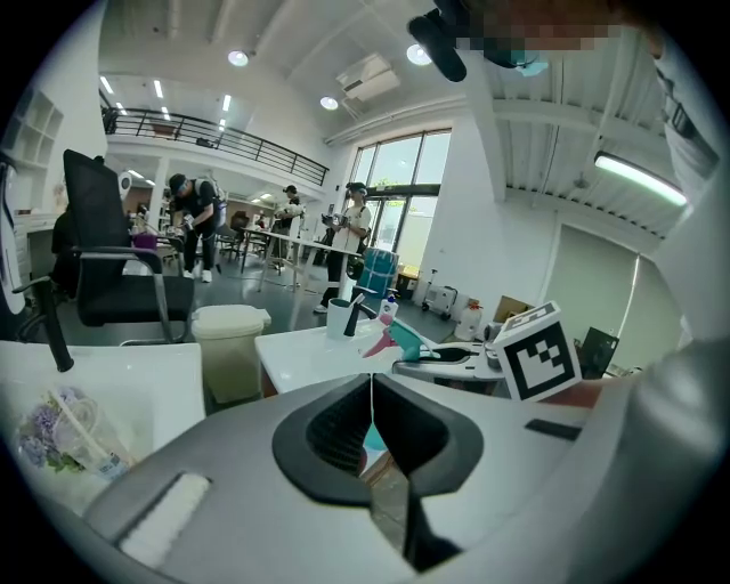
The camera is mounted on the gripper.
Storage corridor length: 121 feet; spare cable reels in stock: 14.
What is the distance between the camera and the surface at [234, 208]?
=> 4.66 metres
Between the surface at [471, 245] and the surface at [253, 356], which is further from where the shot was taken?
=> the surface at [471, 245]
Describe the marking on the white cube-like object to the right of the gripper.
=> It has a black square marker with a blocky white pattern inside it.
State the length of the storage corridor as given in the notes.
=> The storage corridor is 121 feet long.
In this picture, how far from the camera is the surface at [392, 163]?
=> 4.24 metres
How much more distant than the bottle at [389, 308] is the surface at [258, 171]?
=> 3.30 metres
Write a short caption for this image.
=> A gripper's-eye view of a busy, bright workspace with people at work in the background.
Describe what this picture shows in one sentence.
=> A fisheye view over a gripper with black jaws shows a bright, high-ceilinged workspace with white tables, a black office chair, a lidded bin and several people standing in the background.
